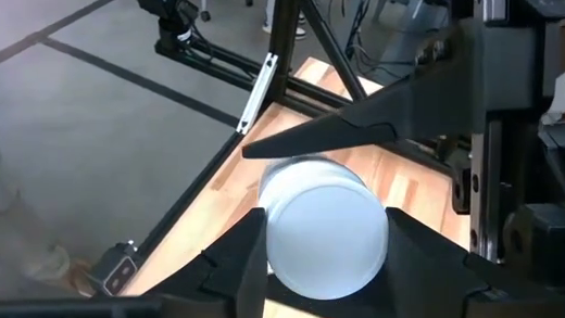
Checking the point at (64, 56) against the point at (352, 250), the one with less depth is the point at (352, 250).
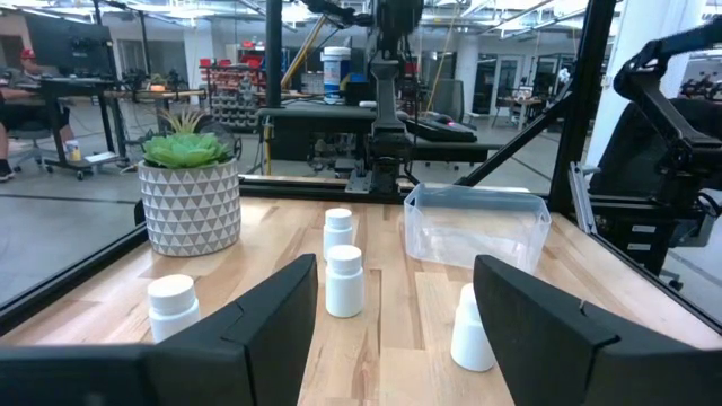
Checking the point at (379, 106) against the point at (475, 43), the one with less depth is the point at (379, 106).
